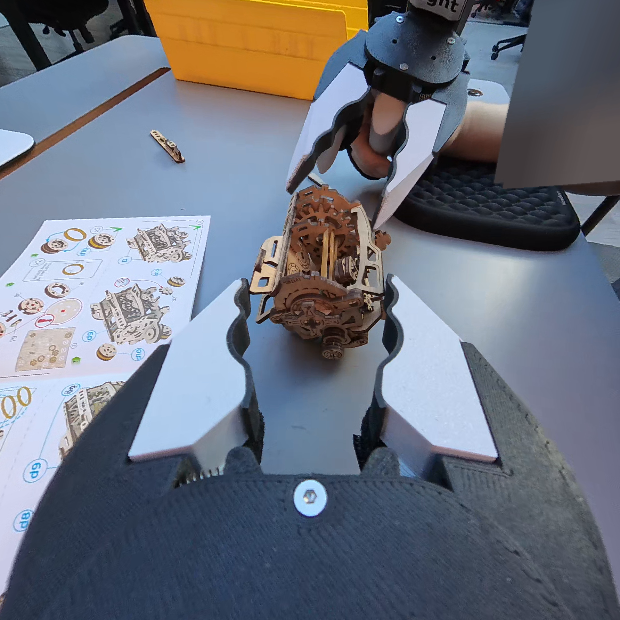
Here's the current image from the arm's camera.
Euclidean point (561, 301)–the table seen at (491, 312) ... 2.6 inches.
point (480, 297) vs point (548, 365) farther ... Point (480, 297).
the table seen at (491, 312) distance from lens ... 8.4 inches.
